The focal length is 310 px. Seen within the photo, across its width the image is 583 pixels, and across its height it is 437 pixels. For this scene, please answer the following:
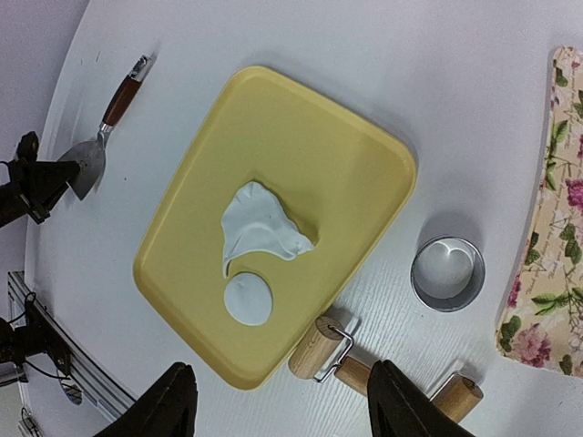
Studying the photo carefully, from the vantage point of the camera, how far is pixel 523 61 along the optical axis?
8.30 inches

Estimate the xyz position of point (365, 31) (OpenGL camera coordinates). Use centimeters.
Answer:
(8.1, 18.9, -27.0)

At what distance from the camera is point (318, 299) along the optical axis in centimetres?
28.8

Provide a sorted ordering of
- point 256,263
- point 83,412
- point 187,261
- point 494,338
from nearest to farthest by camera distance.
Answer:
1. point 494,338
2. point 256,263
3. point 187,261
4. point 83,412

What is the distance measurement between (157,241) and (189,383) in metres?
0.310

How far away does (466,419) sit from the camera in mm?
231

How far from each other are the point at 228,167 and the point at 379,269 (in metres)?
0.184

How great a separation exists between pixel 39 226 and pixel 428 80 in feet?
2.309

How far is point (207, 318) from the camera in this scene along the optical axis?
33.8 cm

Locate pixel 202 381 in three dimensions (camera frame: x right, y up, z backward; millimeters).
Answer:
(-102, -201, -346)

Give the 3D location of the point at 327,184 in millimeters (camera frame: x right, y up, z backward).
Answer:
(39, 32, -285)

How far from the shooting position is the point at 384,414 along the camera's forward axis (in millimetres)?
77

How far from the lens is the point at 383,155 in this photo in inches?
10.43

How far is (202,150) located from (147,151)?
9.5 cm

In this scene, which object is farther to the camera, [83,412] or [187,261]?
[83,412]

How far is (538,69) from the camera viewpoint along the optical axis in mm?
205

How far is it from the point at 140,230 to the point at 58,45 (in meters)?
0.500

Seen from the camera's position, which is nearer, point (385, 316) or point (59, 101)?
point (385, 316)

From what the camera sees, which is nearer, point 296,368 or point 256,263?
point 296,368

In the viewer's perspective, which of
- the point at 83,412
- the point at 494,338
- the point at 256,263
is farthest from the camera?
the point at 83,412

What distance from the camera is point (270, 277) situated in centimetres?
30.8

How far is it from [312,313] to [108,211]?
32.3 cm

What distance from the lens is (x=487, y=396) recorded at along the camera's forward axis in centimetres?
22.4
